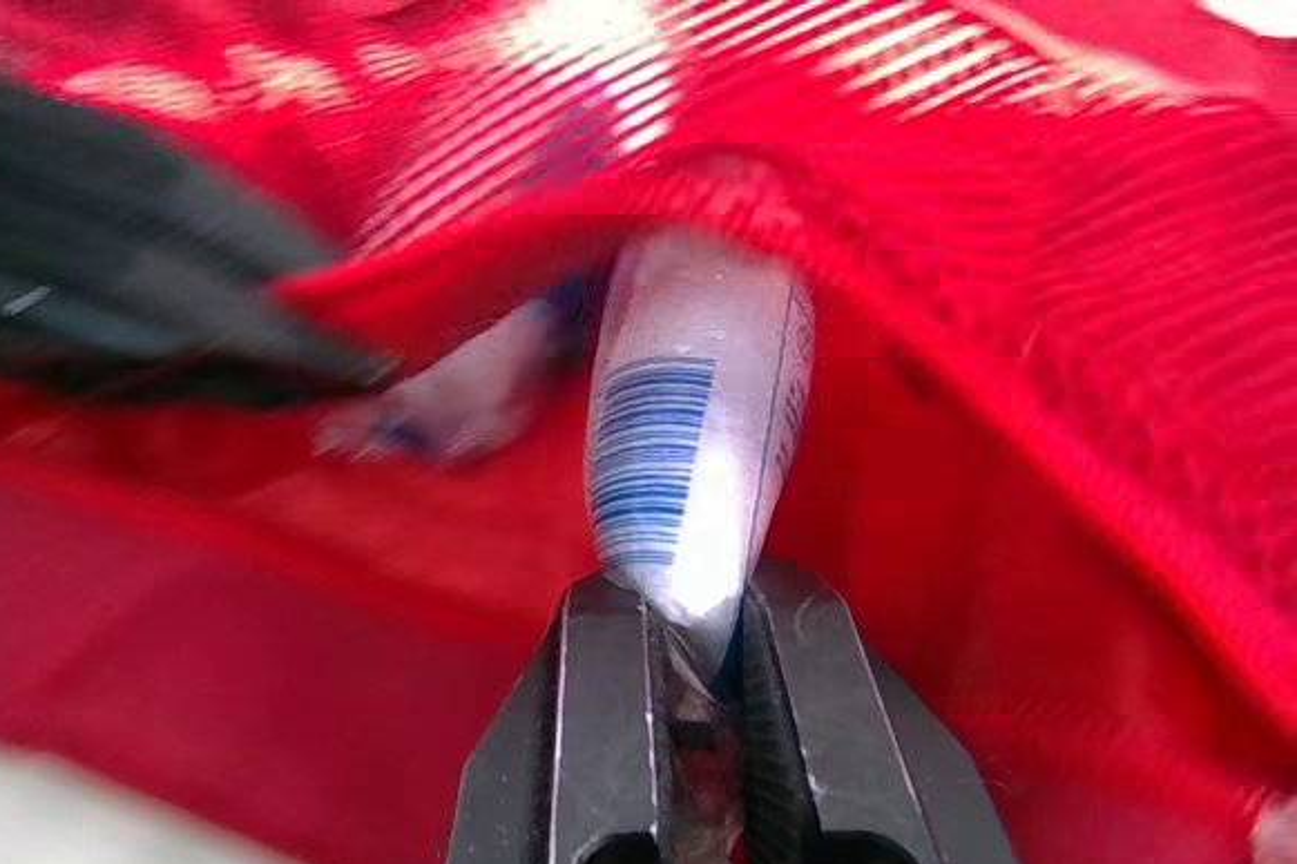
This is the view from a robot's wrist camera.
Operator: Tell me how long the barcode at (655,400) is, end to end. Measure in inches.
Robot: 0.8 in
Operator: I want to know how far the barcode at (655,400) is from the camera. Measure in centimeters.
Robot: 8.5 cm
